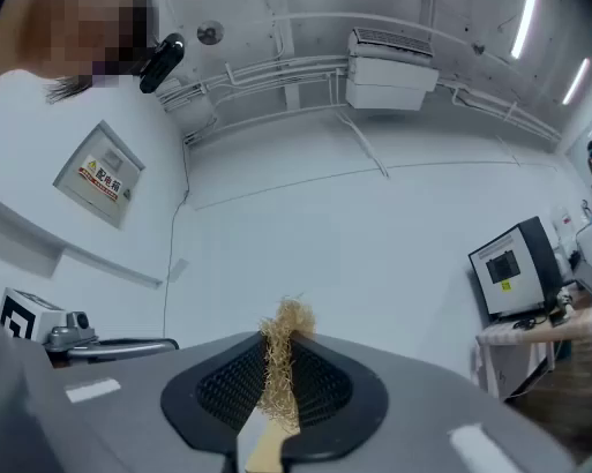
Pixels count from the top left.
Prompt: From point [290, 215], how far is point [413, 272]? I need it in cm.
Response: 89.4 centimeters.

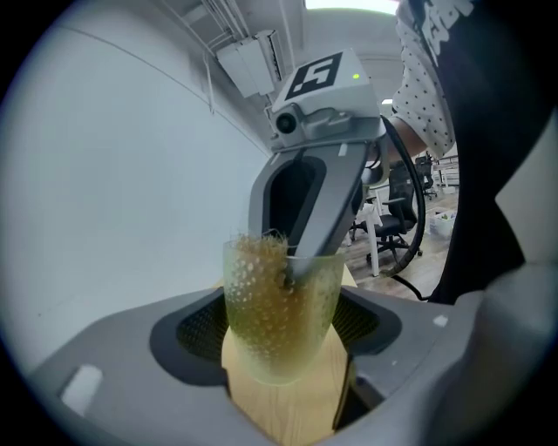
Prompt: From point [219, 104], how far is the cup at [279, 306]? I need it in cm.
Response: 180.3 centimeters.

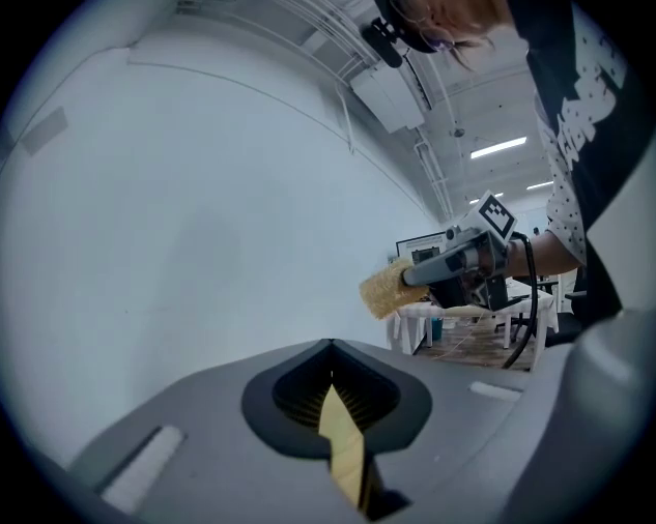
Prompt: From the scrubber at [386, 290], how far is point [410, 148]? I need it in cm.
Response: 334.2 centimeters.

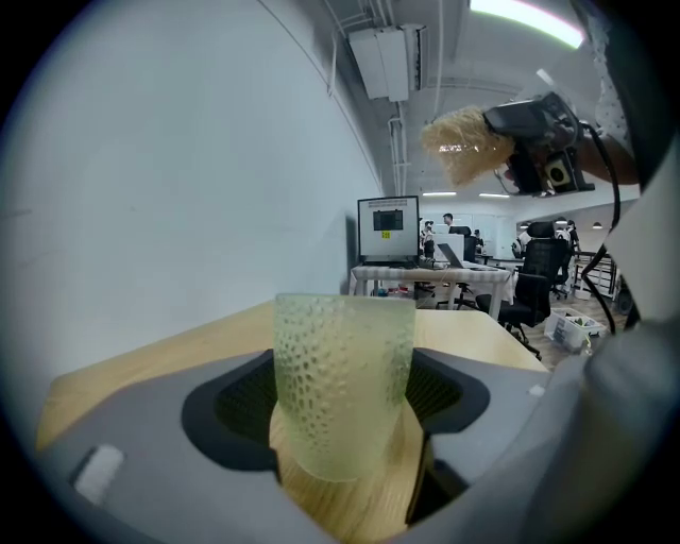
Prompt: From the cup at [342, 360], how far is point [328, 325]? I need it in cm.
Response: 2.0 centimeters.

